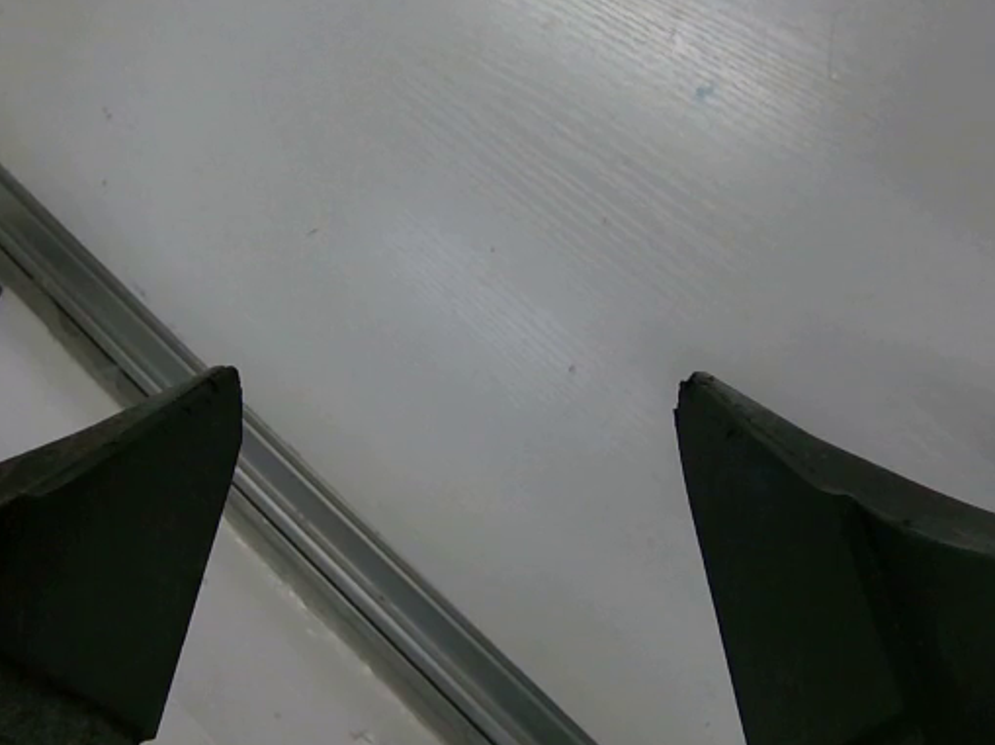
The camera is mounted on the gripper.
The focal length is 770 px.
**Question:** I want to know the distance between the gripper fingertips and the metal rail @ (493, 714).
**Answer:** 0.285 meters

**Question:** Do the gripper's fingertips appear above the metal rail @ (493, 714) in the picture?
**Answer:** yes

